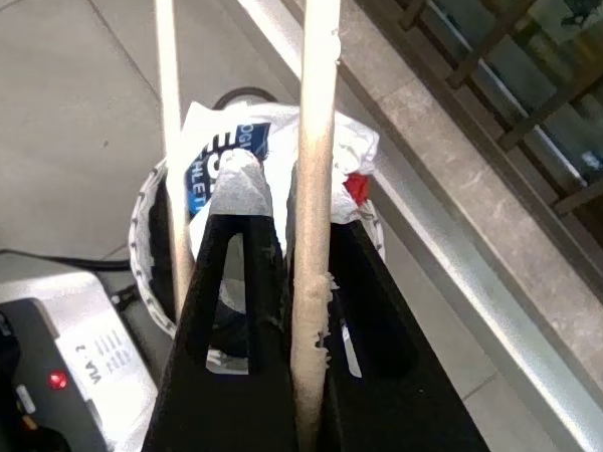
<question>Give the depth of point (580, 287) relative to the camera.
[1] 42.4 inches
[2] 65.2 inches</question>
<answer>1</answer>
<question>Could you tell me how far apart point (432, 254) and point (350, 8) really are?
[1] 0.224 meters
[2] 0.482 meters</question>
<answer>2</answer>
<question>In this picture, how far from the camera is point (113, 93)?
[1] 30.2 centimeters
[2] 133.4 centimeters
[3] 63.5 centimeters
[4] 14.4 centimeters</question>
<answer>2</answer>
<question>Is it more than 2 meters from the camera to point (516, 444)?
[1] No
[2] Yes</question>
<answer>1</answer>
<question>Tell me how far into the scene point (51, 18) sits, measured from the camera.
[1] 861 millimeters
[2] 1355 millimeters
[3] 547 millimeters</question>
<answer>2</answer>
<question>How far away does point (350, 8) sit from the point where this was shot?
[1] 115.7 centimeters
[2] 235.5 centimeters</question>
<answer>1</answer>
